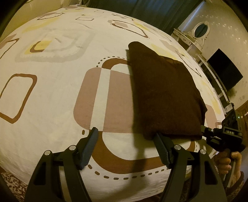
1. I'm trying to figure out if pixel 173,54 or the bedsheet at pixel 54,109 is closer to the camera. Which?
the bedsheet at pixel 54,109
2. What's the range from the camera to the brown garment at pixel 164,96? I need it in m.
0.144 m
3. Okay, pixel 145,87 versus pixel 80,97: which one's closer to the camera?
pixel 80,97
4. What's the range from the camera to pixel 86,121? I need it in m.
0.111 m
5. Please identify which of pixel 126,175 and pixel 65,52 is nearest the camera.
pixel 126,175
